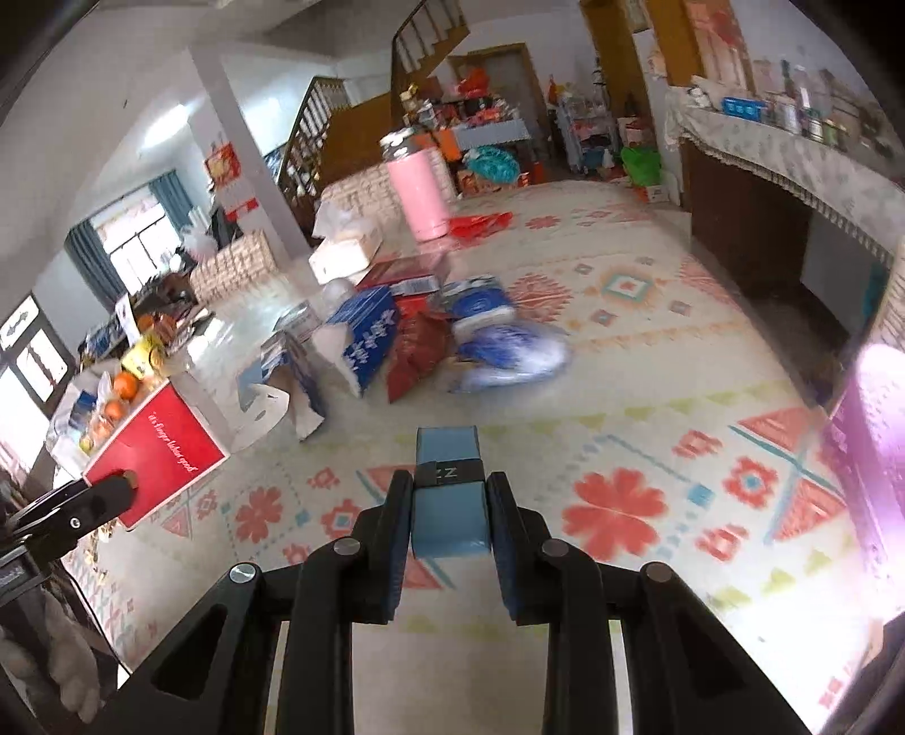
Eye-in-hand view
<question>Were both items moved onto the same ray from the camera without changing their distances, which would be the occluded one, the pink bottle at (410, 167) or the dark red snack wrapper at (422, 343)?</question>
<answer>the pink bottle</answer>
<question>First claim: the pink bottle at (410, 167) is not nearer the camera than the dark red snack wrapper. Second claim: the dark red snack wrapper is not nearer the camera than the pink bottle at (410, 167). Which is accurate, the second claim or the first claim?</question>
<answer>the first claim</answer>
